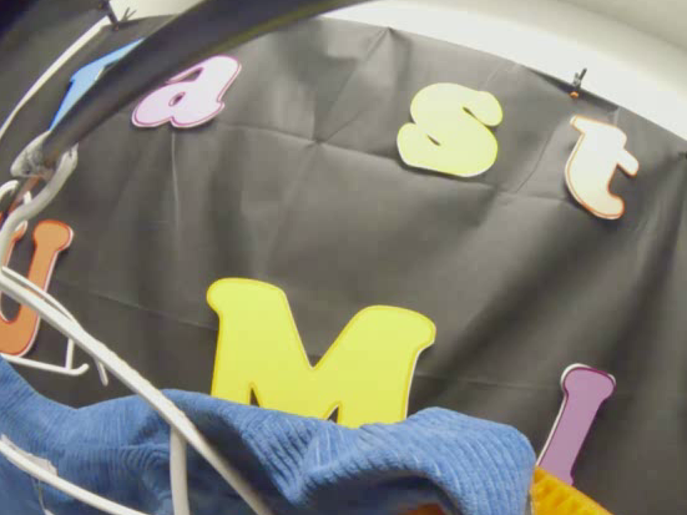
The camera is separated from the surface at (384, 28) by 82.8 centimeters.
The z-distance from the camera to the surface at (637, 162) is 72.4 centimeters.
The camera is separated from the surface at (526, 207) by 66.0 centimeters.
Relative to the camera, the surface at (403, 251) sits at a depth of 62.6 centimeters.
Looking through the camera, the surface at (643, 276) is about 62.1 centimeters away.
The surface at (384, 28) and the surface at (505, 514) are 102.9 centimeters apart.
